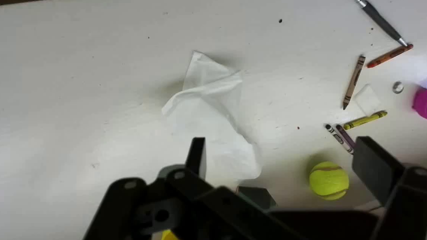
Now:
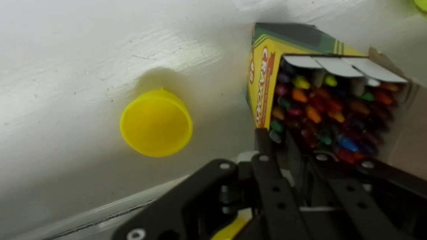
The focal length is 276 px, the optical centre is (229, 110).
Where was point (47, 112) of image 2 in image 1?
hidden
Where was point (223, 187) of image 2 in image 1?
on the gripper
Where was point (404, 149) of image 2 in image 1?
out of view
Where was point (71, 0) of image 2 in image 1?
[150, 173]
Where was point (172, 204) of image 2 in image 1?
on the gripper
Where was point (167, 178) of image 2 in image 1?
out of view
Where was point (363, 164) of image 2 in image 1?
on the gripper
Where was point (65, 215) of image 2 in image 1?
out of view
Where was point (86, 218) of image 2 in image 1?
out of view
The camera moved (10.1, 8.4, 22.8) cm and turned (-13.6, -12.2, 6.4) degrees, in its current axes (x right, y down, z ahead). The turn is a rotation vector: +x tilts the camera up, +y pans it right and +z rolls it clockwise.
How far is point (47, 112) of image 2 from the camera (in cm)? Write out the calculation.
Match in image 1: hidden, so can't triangulate
Depth ≈ 25.4 cm
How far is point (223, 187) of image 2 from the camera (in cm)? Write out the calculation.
Match in image 1: it moves with the camera, so can't triangulate
Depth ≈ 11.2 cm
